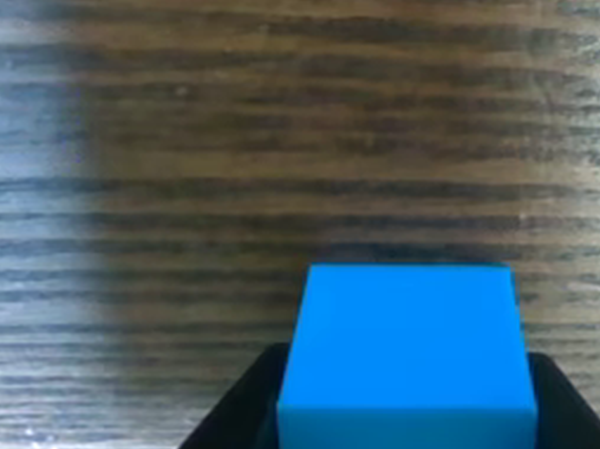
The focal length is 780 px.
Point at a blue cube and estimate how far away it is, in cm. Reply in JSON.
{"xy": [409, 407], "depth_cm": 7.5}
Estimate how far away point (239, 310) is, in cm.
10.1
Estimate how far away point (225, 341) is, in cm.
10.3
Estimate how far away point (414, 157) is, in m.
0.093
